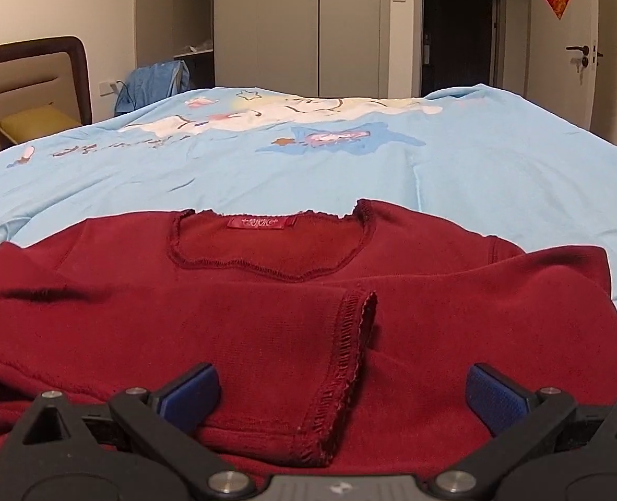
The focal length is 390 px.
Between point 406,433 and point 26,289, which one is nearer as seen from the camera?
point 406,433

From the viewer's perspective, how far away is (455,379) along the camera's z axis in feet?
0.442

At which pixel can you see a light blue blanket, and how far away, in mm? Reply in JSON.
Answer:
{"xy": [521, 165], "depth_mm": 452}

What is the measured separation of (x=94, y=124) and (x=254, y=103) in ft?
1.918

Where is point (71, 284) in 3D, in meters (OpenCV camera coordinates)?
(-0.157, 0.019, 0.221)

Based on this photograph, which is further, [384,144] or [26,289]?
[384,144]

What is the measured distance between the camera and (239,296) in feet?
0.625

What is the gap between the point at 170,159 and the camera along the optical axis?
61.9 cm

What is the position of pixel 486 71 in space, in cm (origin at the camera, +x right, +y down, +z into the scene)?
(181.7, -193.0, 346.6)

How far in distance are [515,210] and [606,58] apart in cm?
238.0

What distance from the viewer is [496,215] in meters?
0.324

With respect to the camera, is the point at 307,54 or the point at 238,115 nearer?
the point at 238,115

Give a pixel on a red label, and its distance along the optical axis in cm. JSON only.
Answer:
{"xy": [261, 223], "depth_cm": 31.6}

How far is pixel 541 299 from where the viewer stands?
161 millimetres

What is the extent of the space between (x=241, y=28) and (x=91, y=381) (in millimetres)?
2960

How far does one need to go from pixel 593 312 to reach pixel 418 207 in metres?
0.217

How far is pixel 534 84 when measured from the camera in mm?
2119

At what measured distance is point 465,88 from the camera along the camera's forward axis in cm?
125.8

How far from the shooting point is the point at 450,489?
0.050 m
